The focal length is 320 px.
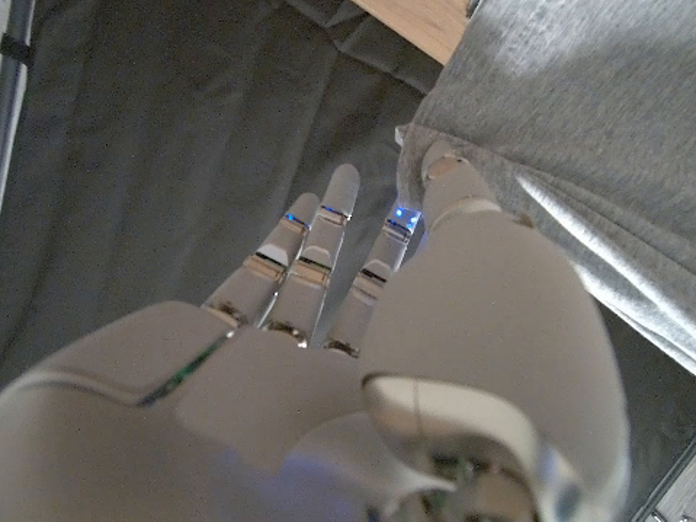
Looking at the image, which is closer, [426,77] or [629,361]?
[426,77]

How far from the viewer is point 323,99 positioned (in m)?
0.500

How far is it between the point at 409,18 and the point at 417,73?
8.1 cm

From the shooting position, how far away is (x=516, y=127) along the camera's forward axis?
0.144 metres

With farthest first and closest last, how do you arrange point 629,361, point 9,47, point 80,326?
point 629,361 > point 80,326 > point 9,47

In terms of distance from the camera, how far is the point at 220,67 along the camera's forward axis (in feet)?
1.582

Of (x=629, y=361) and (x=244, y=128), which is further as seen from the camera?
(x=629, y=361)

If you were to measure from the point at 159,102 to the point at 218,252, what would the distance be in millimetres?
217

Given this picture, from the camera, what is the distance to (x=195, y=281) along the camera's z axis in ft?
1.843

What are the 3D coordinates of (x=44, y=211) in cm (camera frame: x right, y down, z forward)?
(-46.4, -7.0, 52.2)

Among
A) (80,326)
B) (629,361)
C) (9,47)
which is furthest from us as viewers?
(629,361)

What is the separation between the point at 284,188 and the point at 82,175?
0.299 m

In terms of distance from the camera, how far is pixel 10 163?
19.89 inches

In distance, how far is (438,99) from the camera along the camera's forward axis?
142 mm

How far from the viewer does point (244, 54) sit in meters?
0.479

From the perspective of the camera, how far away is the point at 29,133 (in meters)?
0.496

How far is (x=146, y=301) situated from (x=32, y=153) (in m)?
0.250

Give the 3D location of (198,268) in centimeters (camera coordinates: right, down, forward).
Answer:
(-25.0, 1.2, 55.7)

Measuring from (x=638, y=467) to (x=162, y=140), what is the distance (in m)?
1.270

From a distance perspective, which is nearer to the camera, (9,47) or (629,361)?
(9,47)

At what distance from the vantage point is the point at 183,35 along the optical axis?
1.545 ft

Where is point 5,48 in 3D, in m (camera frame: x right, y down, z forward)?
(-0.464, -0.266, 0.471)

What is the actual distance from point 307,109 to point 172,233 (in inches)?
11.19
